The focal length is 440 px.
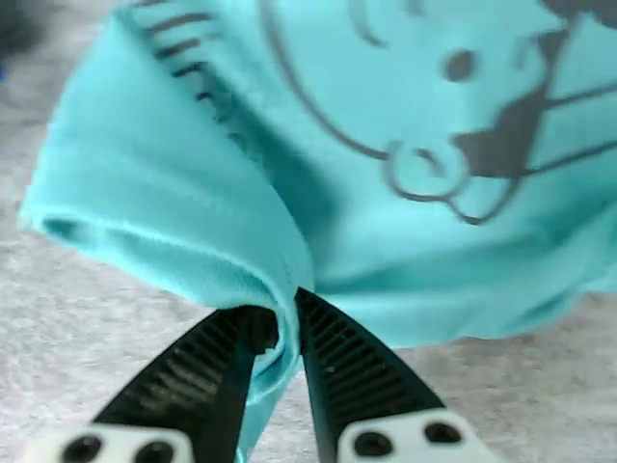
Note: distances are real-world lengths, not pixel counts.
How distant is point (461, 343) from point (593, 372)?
0.077m

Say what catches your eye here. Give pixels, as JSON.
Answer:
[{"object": "teal shirt", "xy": [405, 145]}]

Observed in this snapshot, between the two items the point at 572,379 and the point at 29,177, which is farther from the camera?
the point at 572,379

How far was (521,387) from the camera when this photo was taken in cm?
22.4

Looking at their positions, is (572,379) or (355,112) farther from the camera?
(572,379)

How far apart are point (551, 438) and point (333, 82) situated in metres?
0.243

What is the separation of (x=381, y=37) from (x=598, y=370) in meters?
0.203

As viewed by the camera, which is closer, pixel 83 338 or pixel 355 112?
pixel 355 112

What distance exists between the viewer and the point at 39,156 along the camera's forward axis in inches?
5.85

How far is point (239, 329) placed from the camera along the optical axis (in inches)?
4.24

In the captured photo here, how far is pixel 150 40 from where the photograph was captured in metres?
0.127

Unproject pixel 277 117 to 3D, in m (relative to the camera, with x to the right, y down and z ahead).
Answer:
(-0.006, -0.034, 0.138)

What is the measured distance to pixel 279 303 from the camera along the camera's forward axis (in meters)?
0.122

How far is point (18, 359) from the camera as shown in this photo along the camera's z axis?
0.650ft

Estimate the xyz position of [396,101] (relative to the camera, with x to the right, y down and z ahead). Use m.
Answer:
(0.030, -0.038, 0.135)

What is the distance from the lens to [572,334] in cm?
20.5

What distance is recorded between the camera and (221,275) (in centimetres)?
11.9

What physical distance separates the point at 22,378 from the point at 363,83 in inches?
7.89
